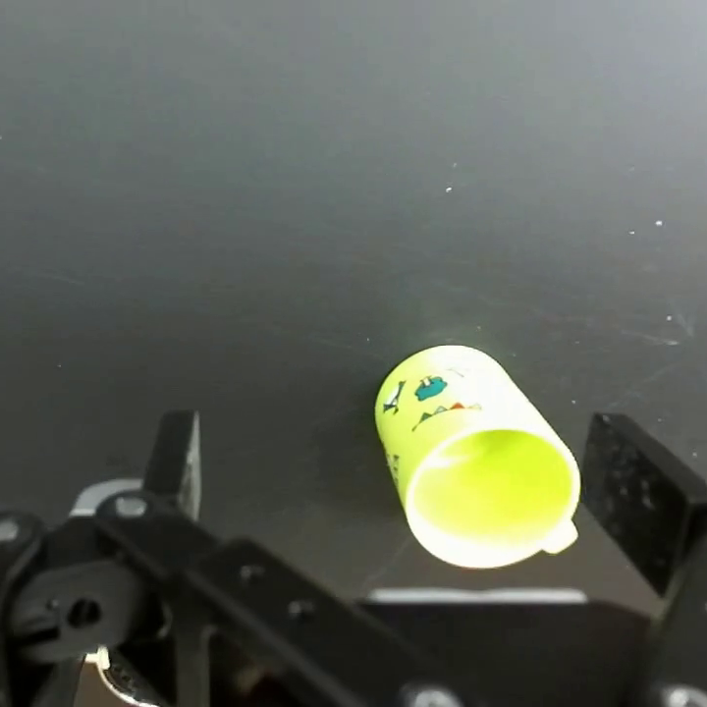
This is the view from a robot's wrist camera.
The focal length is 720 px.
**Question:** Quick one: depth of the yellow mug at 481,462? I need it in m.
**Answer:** 0.43 m.

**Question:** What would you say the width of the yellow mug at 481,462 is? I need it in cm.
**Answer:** 8 cm.

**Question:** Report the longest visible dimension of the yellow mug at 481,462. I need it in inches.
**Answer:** 5 in.

